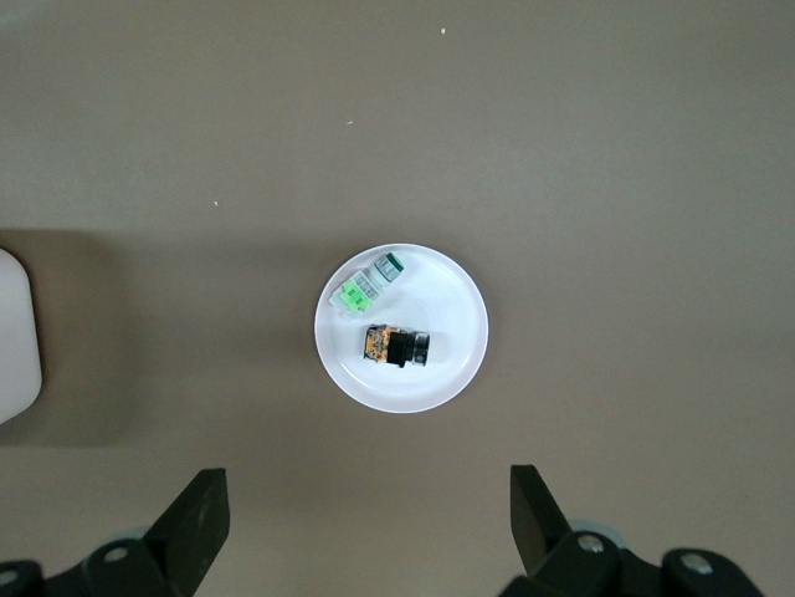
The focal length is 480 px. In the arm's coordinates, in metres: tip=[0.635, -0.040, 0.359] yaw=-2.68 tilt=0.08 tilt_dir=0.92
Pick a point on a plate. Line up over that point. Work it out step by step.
Plate: at (435, 299)
Going straight down, the gripper lands at: (412, 304)
Offset right in the picture: about 0.024 m
Offset up in the picture: about 0.006 m
Picture right, in the arm's axes = (cos(yaw), sin(yaw)) = (cos(-2.68), sin(-2.68)) = (-0.895, -0.445)
Picture up, in the arm's axes = (-sin(yaw), cos(yaw)) = (0.445, -0.895)
Move = offset right * picture right + offset up * picture up = 0.024 * (-0.895, -0.445) + 0.006 * (0.445, -0.895) = (-0.019, -0.016) m
New position = tip + move = (0.635, -0.040) + (-0.019, -0.016) = (0.616, -0.056) m
Length of the move = sqrt((-0.019)^2 + (-0.016)^2) = 0.025 m
Lined up to begin with (within 0.02 m)? 0.025 >= 0.02, so no
